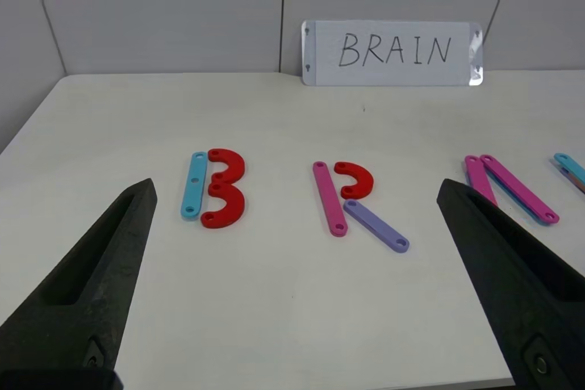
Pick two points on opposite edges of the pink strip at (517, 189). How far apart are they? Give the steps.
Actual span ≈ 12.3 cm
Endpoints: (480, 156), (555, 222)
Span in pixels = √((555 − 480)² + (222 − 156)²) = 100 px
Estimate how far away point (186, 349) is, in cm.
28.7
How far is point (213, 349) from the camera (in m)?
0.288
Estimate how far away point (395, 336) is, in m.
0.300
